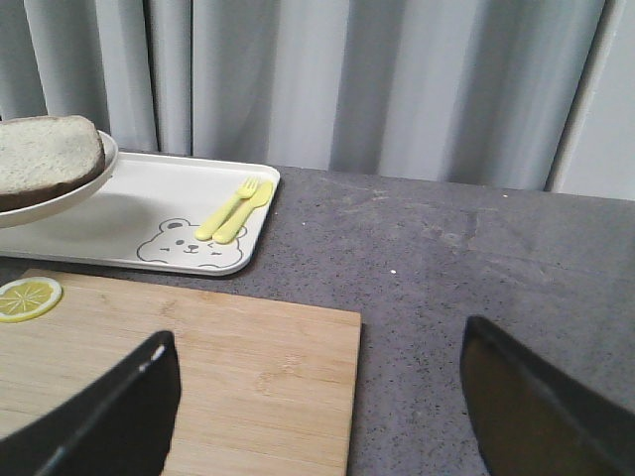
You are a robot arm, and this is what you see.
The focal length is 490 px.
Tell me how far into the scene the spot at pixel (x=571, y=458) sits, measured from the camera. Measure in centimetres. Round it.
From the viewpoint of this photo, the spot at pixel (x=571, y=458) is 7 cm away.
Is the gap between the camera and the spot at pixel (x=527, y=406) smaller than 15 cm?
Yes
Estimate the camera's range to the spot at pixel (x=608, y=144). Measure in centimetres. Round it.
The spot at pixel (x=608, y=144) lies at roughly 67 cm from the camera.
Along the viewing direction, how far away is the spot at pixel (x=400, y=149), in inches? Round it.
The spot at pixel (x=400, y=149) lies at roughly 29 in from the camera.
